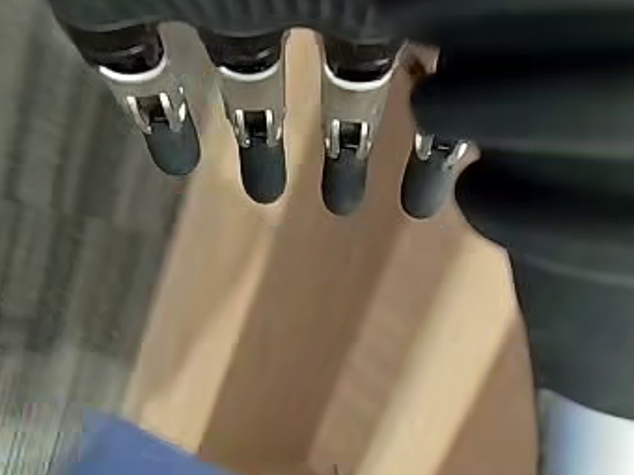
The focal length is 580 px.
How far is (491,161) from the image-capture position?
0.065 metres

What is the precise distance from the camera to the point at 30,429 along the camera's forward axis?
29.57 inches

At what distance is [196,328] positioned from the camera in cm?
77.6

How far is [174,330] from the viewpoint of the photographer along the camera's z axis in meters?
0.757

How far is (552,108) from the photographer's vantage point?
0.054 meters

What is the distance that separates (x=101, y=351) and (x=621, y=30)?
819 mm

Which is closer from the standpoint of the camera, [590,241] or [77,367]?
[590,241]

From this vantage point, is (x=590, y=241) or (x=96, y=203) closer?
(x=590, y=241)

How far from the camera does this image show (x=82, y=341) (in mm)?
764

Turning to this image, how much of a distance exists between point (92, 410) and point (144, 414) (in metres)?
0.092

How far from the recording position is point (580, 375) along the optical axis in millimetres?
60

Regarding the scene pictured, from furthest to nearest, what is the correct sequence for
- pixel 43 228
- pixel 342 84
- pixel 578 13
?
pixel 43 228
pixel 342 84
pixel 578 13

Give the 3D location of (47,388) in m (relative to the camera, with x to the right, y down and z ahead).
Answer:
(-0.360, 0.200, 0.751)

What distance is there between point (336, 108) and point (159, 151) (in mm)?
52

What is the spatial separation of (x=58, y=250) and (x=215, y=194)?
202 millimetres

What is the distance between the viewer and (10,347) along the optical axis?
2.328ft

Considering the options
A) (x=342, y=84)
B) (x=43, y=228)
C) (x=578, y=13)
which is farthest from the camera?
(x=43, y=228)

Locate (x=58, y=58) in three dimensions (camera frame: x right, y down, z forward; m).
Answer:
(-0.278, -0.187, 0.671)

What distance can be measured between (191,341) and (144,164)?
233 millimetres

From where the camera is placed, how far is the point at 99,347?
781 millimetres

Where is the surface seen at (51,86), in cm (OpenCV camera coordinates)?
(-28.9, -15.9, 67.2)

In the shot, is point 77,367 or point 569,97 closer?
point 569,97
